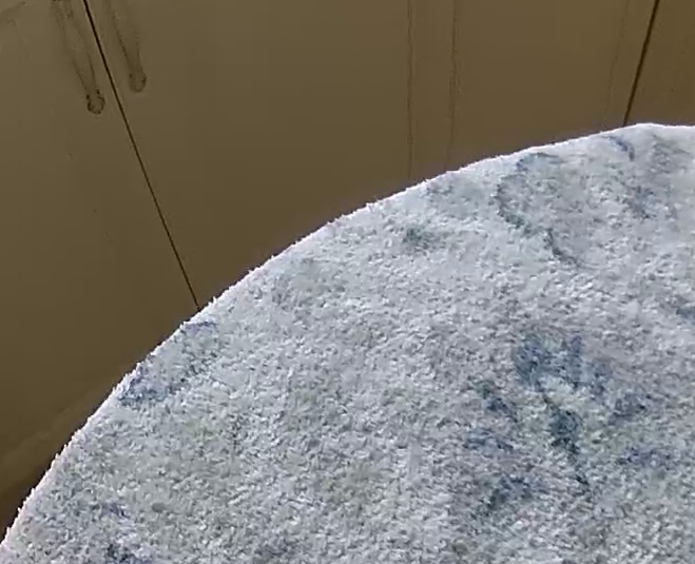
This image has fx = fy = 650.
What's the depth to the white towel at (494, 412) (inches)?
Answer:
6.1 in
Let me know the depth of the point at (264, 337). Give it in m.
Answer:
0.176 m
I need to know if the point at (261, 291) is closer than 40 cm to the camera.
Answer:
yes
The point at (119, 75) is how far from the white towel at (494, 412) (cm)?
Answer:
63.5 cm
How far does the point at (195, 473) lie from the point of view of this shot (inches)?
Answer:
6.0 in
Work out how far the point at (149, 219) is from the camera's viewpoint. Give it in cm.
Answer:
79.9 cm
